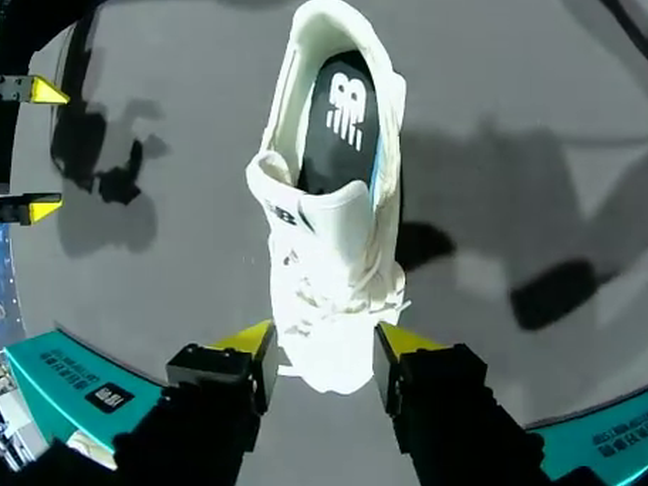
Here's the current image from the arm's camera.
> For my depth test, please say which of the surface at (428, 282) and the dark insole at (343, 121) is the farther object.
Probably the surface at (428, 282).
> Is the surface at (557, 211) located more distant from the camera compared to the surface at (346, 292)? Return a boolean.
true
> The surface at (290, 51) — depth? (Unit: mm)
Roughly 160 millimetres.
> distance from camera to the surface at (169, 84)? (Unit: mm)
The surface at (169, 84) sits about 285 millimetres away.
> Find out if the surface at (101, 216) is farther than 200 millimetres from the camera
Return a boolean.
true
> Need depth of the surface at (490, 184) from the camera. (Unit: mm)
Roughly 231 millimetres.
